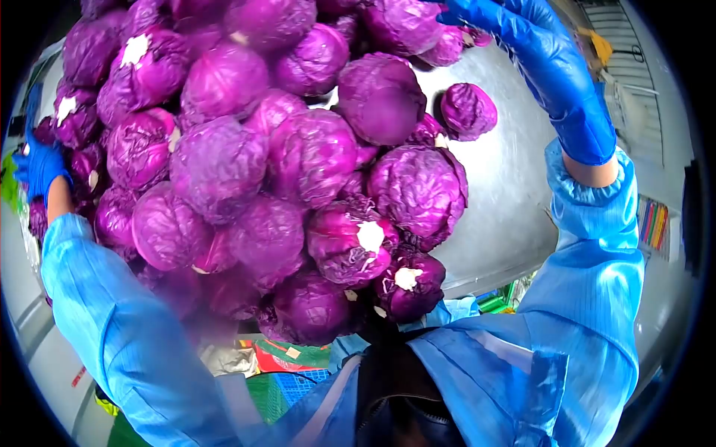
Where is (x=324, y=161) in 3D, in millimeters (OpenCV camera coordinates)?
(-25, -57, 224)

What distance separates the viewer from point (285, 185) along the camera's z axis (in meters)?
0.228

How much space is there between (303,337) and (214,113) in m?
0.295

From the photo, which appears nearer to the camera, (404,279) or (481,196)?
(404,279)

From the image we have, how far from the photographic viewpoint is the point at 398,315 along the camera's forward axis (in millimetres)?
318

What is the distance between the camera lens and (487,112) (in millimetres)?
317

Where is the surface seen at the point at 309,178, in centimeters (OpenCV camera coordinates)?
(-4.1, -4.1, 22.8)

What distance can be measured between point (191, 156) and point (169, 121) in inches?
3.85

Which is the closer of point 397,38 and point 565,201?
point 565,201

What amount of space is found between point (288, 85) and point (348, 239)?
218 mm

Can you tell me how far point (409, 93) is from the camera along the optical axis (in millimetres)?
212

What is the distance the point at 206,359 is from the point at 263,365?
0.379 metres

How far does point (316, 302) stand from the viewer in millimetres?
291

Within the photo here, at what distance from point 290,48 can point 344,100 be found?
10.2 centimetres

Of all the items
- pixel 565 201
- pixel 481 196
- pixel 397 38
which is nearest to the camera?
pixel 565 201

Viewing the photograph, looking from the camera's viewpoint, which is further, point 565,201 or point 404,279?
point 404,279

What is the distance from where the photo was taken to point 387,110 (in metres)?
0.219

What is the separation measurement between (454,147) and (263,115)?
37.5cm

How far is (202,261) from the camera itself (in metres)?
0.293

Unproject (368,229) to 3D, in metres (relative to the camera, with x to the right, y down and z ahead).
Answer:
(0.021, 0.012, 0.251)

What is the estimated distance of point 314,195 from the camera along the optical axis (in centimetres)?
24.1

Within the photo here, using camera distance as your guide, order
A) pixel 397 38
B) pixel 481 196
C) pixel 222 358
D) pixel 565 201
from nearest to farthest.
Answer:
pixel 565 201 < pixel 397 38 < pixel 481 196 < pixel 222 358

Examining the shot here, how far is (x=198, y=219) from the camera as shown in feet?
0.734
